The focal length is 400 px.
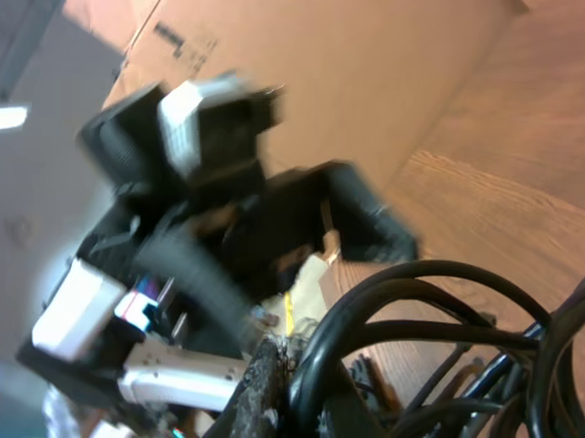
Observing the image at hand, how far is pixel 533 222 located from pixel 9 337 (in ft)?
15.550

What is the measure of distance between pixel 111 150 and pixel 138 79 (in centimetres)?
72.2

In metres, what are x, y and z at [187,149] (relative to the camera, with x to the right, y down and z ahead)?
(-0.052, -0.035, 0.197)

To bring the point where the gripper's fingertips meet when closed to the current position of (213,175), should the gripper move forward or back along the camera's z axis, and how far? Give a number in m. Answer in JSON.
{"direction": "forward", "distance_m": 0.115}

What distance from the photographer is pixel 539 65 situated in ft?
2.289

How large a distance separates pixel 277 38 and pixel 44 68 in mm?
3248

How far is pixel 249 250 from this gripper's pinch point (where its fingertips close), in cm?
14.5

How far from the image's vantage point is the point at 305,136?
0.969m

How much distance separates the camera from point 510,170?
0.604m

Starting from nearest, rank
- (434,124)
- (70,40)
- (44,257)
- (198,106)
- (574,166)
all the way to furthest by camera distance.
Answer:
1. (198,106)
2. (574,166)
3. (434,124)
4. (70,40)
5. (44,257)

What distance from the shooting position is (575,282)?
1.334 ft

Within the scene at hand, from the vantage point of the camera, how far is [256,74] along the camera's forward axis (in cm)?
91.7

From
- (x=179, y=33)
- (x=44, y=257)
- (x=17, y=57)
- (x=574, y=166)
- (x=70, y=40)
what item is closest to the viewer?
(x=574, y=166)

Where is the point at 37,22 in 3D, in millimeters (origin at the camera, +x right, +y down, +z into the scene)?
(-1907, -1475, 3022)

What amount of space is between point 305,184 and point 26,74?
12.960 feet

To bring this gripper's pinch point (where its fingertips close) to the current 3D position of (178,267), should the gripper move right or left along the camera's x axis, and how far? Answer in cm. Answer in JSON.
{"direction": "left", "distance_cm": 5.4}

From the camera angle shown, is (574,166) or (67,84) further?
(67,84)

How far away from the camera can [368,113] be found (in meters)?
0.963

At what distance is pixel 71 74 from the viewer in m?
3.358

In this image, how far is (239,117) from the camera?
19.8 cm

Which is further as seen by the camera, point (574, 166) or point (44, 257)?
point (44, 257)

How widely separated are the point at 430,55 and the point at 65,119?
343.8 centimetres

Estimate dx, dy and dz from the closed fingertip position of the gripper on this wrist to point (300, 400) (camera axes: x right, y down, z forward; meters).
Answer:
(-0.003, -0.003, -0.026)

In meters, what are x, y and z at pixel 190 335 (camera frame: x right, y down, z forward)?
(-0.052, 0.060, 0.206)

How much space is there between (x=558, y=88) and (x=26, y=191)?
4.100 m

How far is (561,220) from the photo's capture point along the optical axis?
0.468 m

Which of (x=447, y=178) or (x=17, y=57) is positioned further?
(x=17, y=57)
